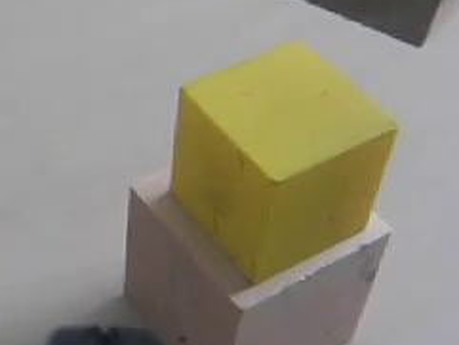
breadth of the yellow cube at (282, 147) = 9 centimetres.
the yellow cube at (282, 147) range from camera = 34 centimetres.
